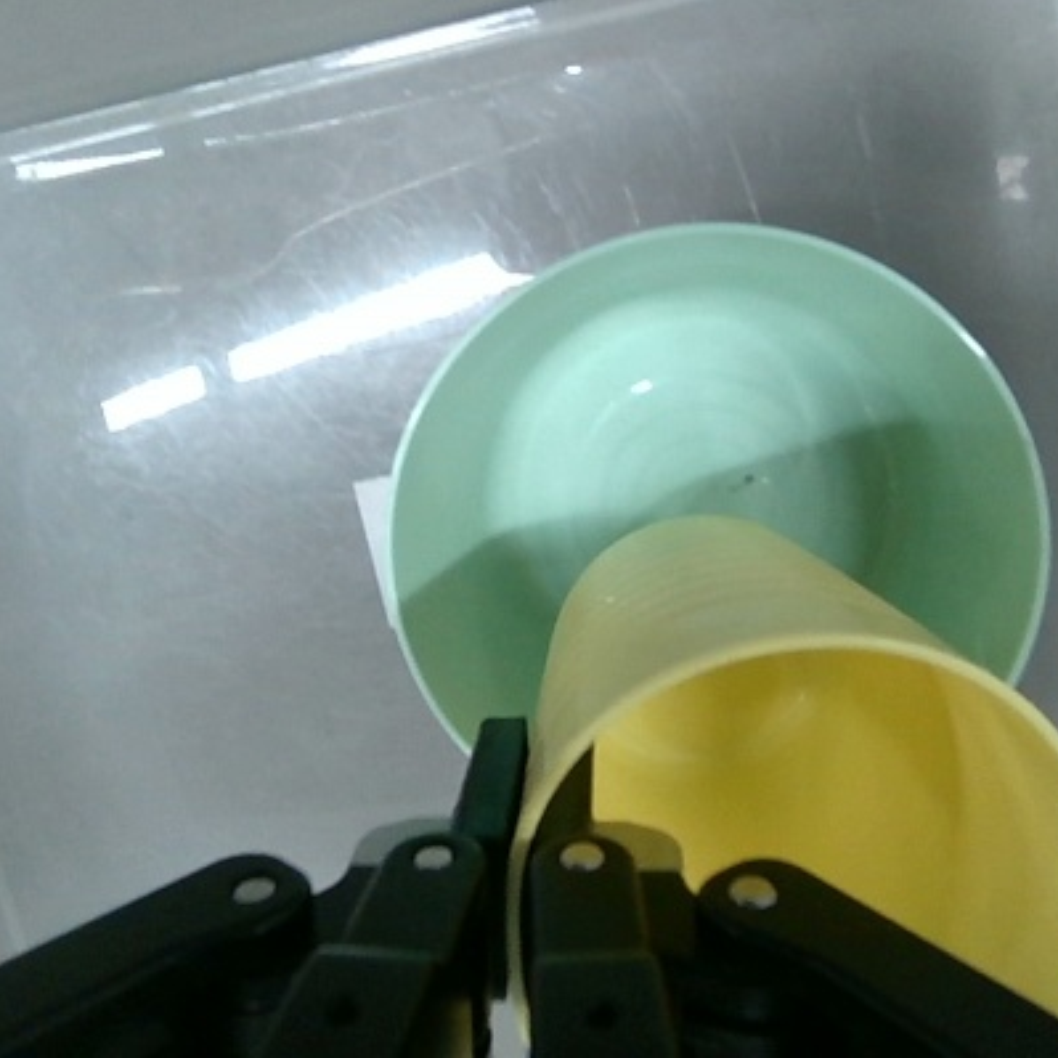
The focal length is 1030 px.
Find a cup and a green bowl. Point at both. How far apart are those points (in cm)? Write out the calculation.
Cup: at (767, 714), depth ≈ 21.8 cm
Green bowl: at (743, 369), depth ≈ 22.3 cm
Difference across the image ≈ 7.3 cm
Depth difference = 22.3 - 21.8 = 0.5 cm
Straight-line distance = √(difference across the image² + depth difference²) = √(7.3² + 0.5²) = 7.3 cm
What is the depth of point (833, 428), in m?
0.223
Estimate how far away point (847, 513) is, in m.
0.227
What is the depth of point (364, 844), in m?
0.128
